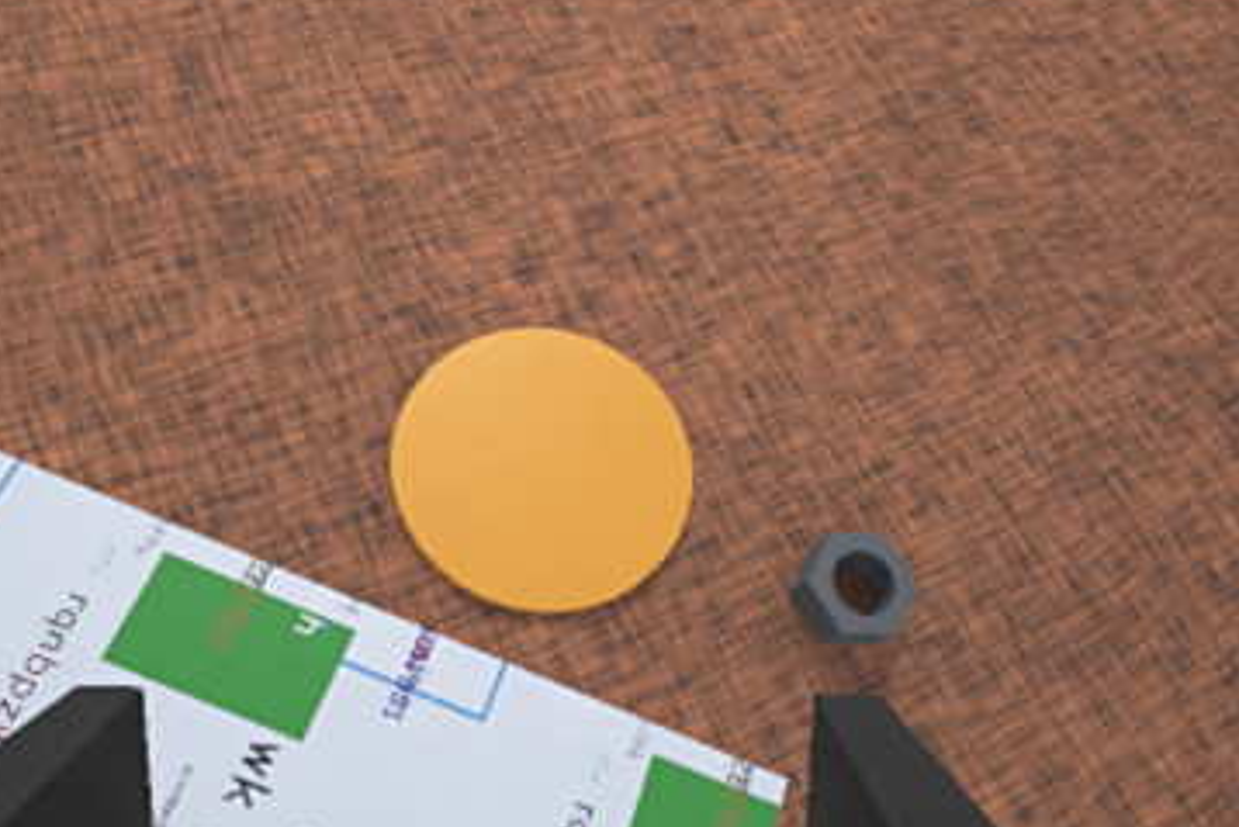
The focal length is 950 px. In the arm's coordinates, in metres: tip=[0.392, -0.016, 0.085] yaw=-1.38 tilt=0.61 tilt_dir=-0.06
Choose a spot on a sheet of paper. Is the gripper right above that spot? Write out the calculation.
Sheet of paper: pixel (302, 801)
Going straight down, the gripper lands at: (428, 821)
Gap right in the picture: about -0.034 m
Gap up in the picture: about 0.004 m
Picture right, in the arm's axes = (cos(yaw), sin(yaw)) = (cos(-1.38), sin(-1.38)) = (0.190, -0.982)
Picture up, in the arm's axes = (-sin(yaw), cos(yaw)) = (0.982, 0.190)
Move = gap right * picture right + gap up * picture up = -0.034 * (0.190, -0.982) + 0.004 * (0.982, 0.190) = (-0.003, 0.034) m
New position = tip + move = (0.392, -0.016) + (-0.003, 0.034) = (0.389, 0.018) m
Length of the move = sqrt((-0.003)^2 + 0.034^2) = 0.034 m
Lined up (within 0.02 m)? 0.034 >= 0.02, so no
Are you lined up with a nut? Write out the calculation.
Nut: pixel (873, 576)
Going straight down, the gripper lands at: (428, 821)
Gap right in the picture: about 0.138 m
Gap up in the picture: about 0.075 m
Picture right, in the arm's axes = (cos(yaw), sin(yaw)) = (cos(-1.38), sin(-1.38)) = (0.190, -0.982)
Picture up, in the arm's axes = (-sin(yaw), cos(yaw)) = (0.982, 0.190)
Move = gap right * picture right + gap up * picture up = 0.138 * (0.190, -0.982) + 0.075 * (0.982, 0.190) = (0.100, -0.121) m
New position = tip + move = (0.392, -0.016) + (0.100, -0.121) = (0.492, -0.137) m
Length of the move = sqrt(0.100^2 + (-0.121)^2) = 0.157 m
Lined up (within 0.02 m)? 0.157 >= 0.02, so no
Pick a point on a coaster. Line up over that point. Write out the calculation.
Coaster: pixel (541, 472)
Going straight down, the gripper lands at: (428, 821)
Gap right in the picture: about 0.029 m
Gap up in the picture: about 0.104 m
Picture right, in the arm's axes = (cos(yaw), sin(yaw)) = (cos(-1.38), sin(-1.38)) = (0.190, -0.982)
Picture up, in the arm's axes = (-sin(yaw), cos(yaw)) = (0.982, 0.190)
Move = gap right * picture right + gap up * picture up = 0.029 * (0.190, -0.982) + 0.104 * (0.982, 0.190) = (0.108, -0.009) m
New position = tip + move = (0.392, -0.016) + (0.108, -0.009) = (0.500, -0.025) m
Length of the move = sqrt(0.108^2 + (-0.009)^2) = 0.108 m
Lined up before the move (within 0.02 m)? 0.108 >= 0.02, so no
